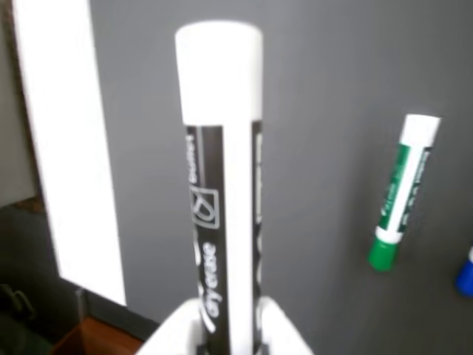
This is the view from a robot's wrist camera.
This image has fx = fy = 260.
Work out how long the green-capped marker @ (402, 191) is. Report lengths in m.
Probably 0.11m.
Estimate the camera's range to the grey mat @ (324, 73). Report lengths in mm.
184mm or so.
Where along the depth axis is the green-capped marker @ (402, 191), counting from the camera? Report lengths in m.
It's 0.16m away.
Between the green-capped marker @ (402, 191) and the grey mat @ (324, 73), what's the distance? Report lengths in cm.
approx 10cm
